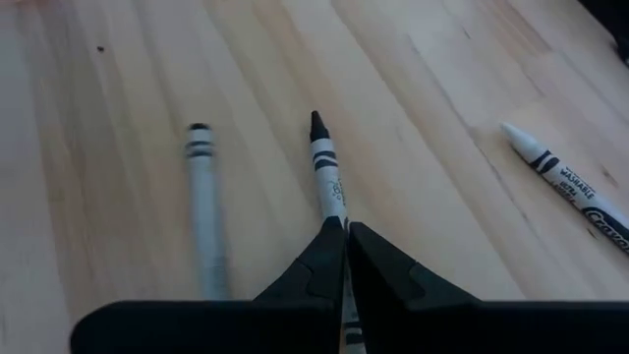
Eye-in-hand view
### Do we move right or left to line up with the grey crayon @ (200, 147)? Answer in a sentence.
The lateral correction needed for the grey crayon @ (200, 147) is to the left.

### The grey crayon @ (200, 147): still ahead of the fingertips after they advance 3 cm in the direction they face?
nope

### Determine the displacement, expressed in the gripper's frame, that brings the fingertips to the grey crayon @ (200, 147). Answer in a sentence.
Measured from the fingertips in gripper coordinates, the grey crayon @ (200, 147) lies 5.2 cm left, 2.7 cm up and 1.3 cm forward.

